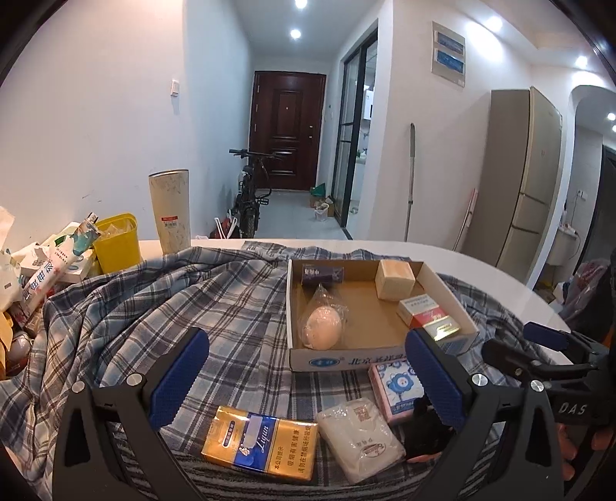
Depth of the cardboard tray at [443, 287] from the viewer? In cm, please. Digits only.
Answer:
31.9
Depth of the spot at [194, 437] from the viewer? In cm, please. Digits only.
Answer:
14.9
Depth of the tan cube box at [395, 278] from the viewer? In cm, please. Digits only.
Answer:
32.9
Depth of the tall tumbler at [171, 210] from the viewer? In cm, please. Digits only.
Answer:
37.5
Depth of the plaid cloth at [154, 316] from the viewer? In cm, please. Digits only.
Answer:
25.0
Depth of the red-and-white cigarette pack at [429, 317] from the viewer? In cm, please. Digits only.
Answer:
28.3
